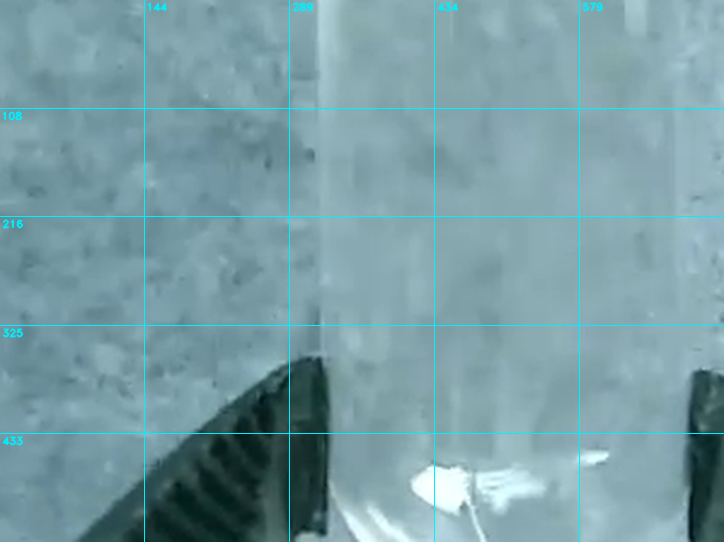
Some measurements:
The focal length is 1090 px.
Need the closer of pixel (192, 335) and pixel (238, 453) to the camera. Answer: pixel (238, 453)
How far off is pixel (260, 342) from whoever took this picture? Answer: 7.0 inches
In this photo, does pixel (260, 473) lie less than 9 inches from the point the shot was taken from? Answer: yes
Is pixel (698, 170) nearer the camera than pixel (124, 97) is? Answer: no
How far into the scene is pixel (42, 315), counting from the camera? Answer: 6.7 inches
